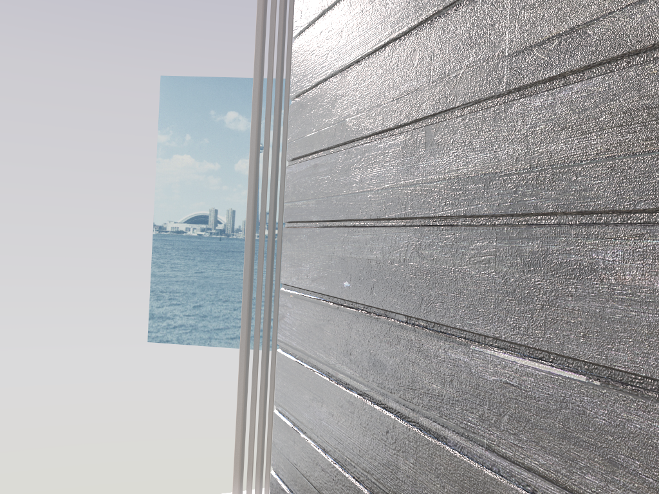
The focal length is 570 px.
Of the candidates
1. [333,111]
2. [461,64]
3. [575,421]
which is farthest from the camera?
[333,111]

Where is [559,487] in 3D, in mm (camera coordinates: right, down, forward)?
(201, 210, 498)

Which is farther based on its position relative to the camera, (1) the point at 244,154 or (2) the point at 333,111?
(1) the point at 244,154

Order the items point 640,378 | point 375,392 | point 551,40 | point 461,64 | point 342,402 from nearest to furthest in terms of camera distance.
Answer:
point 640,378, point 551,40, point 461,64, point 375,392, point 342,402

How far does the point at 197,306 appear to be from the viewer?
31196mm

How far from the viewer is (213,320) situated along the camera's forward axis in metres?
31.1

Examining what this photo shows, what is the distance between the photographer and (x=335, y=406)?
35.9 inches

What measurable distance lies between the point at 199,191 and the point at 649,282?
1251 inches

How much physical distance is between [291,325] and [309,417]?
18cm

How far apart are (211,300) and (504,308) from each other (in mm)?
31396

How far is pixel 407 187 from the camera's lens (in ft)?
2.45

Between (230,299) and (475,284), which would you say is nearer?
(475,284)

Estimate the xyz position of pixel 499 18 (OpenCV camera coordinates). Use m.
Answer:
(0.18, -0.24, 0.60)

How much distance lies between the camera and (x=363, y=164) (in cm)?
86

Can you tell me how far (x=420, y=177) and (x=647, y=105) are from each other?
0.31 m

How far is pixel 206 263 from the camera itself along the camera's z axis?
31.2 m

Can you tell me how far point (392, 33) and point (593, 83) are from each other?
0.38 metres

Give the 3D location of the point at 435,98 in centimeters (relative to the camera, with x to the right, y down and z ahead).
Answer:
(13, -18, 70)

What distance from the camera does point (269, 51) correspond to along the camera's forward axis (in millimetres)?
1627

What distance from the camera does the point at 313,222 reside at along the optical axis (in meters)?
1.04

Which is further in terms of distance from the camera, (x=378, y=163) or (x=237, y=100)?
(x=237, y=100)

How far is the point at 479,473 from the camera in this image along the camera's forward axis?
1.95 feet

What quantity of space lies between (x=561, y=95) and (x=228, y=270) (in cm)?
3107
